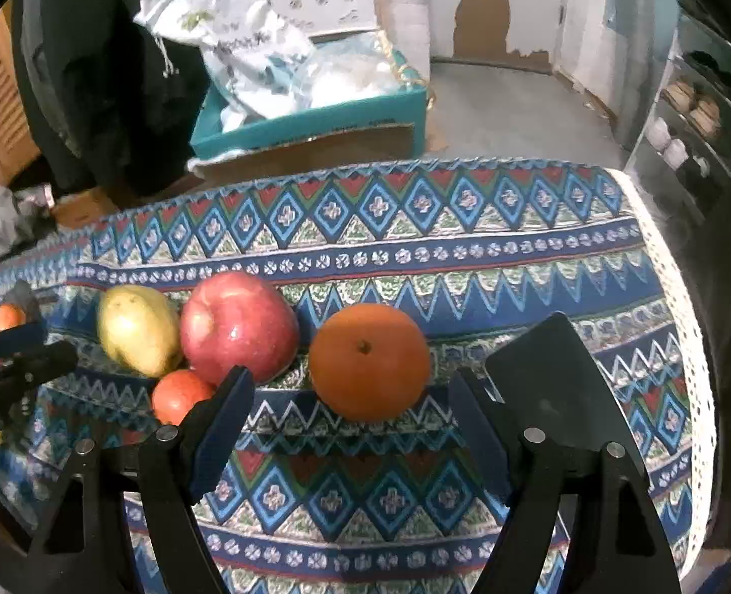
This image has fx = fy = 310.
The camera is separated from the spot at (339, 336) by 157 mm.
distance from the spot at (541, 352) to the spot at (175, 149) is roughly 793 mm
Seen from the camera, the spot at (541, 352) lies at a depth of 178 mm.
From where the picture was taken, the spot at (354, 540) is about 142 mm away.
The picture puts the spot at (468, 360) at a depth of 192 mm.
The scene depth at the spot at (175, 149) is 579 mm.
Subtracting the depth of the spot at (392, 444) from that of the spot at (595, 204) gives 34 mm.
